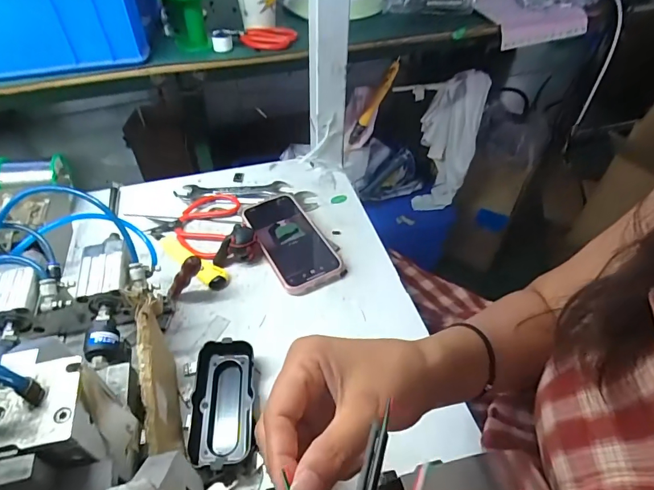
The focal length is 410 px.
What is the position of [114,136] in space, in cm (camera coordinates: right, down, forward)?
(-95.7, -49.0, 174.6)

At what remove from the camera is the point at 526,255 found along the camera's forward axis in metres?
1.413

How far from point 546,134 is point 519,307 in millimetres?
879

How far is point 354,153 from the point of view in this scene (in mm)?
922

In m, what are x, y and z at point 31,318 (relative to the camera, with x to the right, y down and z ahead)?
(-0.249, 0.062, 0.321)

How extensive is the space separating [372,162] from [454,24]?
399 millimetres

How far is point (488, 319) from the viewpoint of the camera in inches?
14.33

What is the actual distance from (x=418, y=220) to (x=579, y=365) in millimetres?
816

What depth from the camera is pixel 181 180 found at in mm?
576

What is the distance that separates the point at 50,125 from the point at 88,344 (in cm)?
177.8

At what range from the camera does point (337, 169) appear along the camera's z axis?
0.609m

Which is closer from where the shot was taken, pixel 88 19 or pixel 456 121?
pixel 88 19

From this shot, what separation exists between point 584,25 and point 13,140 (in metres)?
2.041

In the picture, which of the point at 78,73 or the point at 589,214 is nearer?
the point at 78,73

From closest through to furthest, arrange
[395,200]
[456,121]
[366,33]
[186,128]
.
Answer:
[366,33] → [456,121] → [395,200] → [186,128]

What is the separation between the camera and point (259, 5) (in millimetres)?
609

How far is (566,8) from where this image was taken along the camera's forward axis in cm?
68.5

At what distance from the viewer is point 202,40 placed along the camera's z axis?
587 millimetres

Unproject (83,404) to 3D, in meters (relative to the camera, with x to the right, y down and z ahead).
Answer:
(-0.119, 0.078, 0.190)

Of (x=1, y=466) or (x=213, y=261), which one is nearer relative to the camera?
(x=1, y=466)

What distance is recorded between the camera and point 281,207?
53.3 cm

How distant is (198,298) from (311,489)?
30.8 centimetres

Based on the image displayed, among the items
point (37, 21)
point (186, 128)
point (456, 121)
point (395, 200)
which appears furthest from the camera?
point (186, 128)
